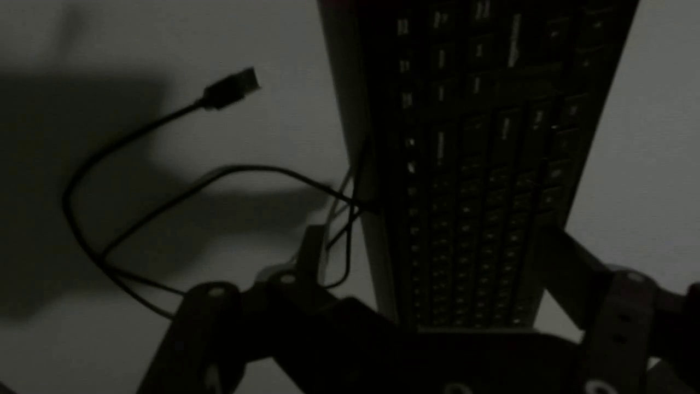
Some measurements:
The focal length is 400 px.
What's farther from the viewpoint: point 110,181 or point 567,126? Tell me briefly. I'd go with point 110,181.
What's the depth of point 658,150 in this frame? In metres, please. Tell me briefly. I'd say 0.271 metres.
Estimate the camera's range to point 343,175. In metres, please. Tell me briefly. I'd say 0.278 metres.
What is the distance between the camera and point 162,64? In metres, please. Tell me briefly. 0.217 metres.
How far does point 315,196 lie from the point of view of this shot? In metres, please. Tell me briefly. Point 315,196 sits about 0.289 metres away.
